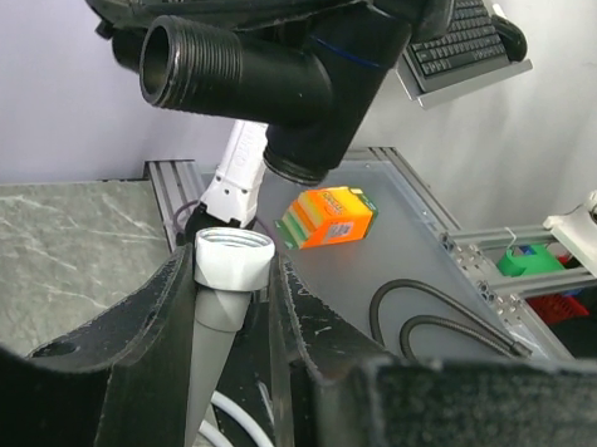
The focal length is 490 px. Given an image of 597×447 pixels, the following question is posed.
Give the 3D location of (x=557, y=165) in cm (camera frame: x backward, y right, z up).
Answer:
(-158.6, 80.2, 18.4)

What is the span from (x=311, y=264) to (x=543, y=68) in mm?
873

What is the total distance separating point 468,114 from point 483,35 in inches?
15.92

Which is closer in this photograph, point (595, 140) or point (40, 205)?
point (40, 205)

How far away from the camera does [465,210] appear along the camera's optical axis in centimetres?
155.4

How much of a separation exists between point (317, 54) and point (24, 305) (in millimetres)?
620

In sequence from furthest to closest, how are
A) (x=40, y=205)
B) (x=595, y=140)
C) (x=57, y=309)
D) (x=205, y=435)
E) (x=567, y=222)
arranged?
(x=595, y=140)
(x=567, y=222)
(x=40, y=205)
(x=57, y=309)
(x=205, y=435)

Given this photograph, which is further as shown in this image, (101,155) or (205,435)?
(101,155)

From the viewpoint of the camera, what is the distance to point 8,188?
74.6cm

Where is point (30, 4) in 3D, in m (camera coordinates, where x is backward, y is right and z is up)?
(-0.628, -0.366, 0.300)

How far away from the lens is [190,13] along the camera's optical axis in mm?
142

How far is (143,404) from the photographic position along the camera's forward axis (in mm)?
77

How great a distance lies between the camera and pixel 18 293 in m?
0.619

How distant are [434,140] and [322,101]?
1.216 m

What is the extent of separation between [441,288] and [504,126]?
702mm

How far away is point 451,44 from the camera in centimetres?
80.8

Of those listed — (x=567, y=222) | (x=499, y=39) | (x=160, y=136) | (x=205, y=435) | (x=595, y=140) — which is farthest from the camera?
(x=595, y=140)

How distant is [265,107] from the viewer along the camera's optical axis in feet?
0.398

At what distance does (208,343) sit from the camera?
0.473 ft

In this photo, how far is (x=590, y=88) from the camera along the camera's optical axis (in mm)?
1386

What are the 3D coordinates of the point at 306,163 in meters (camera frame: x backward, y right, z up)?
(-0.140, 0.002, 0.017)

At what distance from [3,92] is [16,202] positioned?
0.169 metres

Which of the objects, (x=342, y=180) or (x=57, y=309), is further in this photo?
(x=342, y=180)
